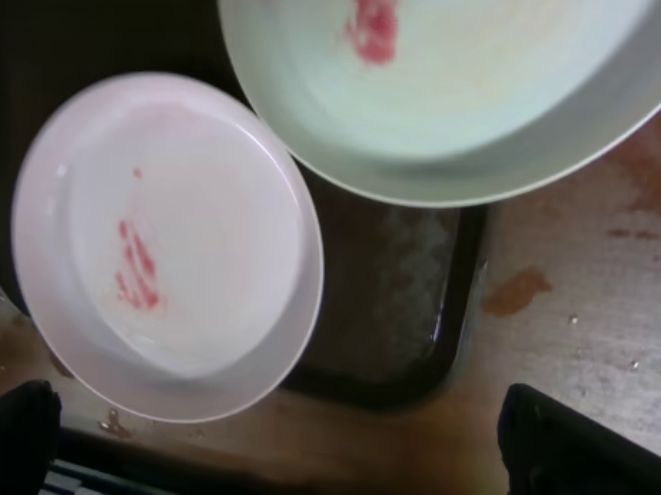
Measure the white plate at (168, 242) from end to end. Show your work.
Real span ≈ 19.4 cm
Endpoints: (167, 75), (167, 419)
Span in the image = 419 − 75 = 344 px
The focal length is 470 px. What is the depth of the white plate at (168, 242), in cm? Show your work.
Distance from the camera = focal length × real span / span in the image = 470 × 19.4 / 344 = 26.5 cm
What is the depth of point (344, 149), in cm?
23.0
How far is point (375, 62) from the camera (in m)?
0.217
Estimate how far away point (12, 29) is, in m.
0.276
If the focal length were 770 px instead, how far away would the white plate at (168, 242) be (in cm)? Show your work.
Distance from the camera = focal length × real span / span in the image = 770 × 19.4 / 344 = 43.4 cm
